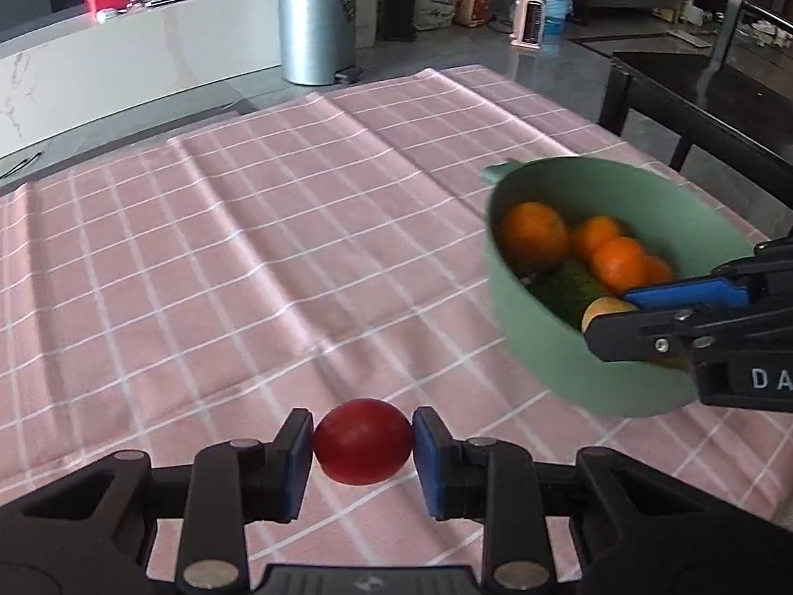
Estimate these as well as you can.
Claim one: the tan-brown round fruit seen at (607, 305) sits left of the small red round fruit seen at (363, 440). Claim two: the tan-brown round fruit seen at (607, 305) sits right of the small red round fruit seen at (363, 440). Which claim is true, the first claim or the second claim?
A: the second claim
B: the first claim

A

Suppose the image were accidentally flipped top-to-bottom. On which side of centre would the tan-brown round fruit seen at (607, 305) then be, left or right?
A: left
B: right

B

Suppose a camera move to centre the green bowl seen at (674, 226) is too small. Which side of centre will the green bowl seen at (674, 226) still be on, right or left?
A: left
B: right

B

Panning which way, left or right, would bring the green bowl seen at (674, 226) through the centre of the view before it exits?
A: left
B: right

B

